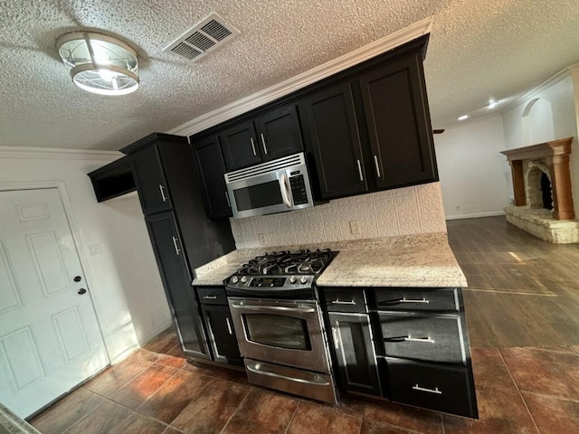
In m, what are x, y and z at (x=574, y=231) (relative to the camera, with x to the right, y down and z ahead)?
(4.44, 0.22, 3.73)

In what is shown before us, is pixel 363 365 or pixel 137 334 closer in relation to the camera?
pixel 363 365

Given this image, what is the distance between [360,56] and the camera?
1.71 m

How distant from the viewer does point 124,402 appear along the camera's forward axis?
2105 mm

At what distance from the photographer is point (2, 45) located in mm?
1121

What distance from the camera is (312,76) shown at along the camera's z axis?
1.89 m

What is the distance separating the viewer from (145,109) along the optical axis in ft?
6.76

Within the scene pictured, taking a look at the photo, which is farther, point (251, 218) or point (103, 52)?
point (251, 218)

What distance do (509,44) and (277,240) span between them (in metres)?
2.90

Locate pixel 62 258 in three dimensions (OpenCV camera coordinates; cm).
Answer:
(-237, 43, 250)

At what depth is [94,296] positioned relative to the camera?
2.69 meters

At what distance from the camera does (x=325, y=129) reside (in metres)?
1.76

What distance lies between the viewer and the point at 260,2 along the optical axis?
44.8 inches

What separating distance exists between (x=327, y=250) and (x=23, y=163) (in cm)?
304

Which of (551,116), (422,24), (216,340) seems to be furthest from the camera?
(551,116)

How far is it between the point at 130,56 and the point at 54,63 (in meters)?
0.40

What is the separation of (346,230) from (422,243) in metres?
0.61

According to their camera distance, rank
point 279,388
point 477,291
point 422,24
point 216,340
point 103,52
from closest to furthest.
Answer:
point 103,52 → point 422,24 → point 279,388 → point 216,340 → point 477,291

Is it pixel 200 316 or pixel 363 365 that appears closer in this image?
pixel 363 365

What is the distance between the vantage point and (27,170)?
2348mm

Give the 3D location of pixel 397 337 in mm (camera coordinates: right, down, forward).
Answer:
(646, 721, 1429)

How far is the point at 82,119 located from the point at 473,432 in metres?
3.51

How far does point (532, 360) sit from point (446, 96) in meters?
3.45
